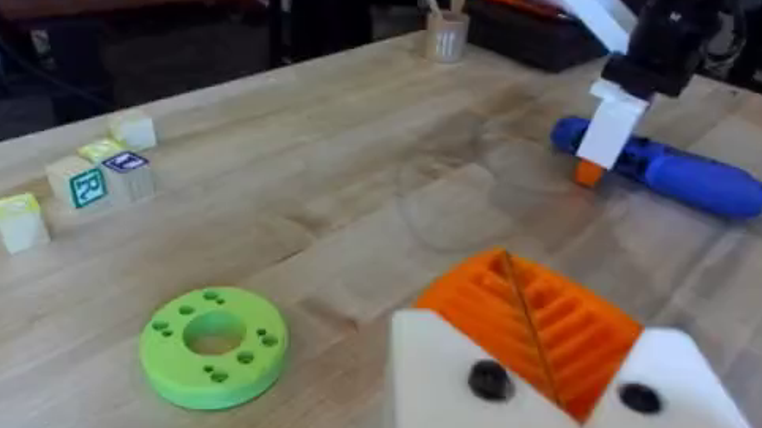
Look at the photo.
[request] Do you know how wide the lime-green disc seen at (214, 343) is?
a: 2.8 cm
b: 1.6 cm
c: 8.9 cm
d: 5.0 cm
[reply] c
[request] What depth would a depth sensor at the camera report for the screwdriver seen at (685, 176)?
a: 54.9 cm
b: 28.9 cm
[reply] a
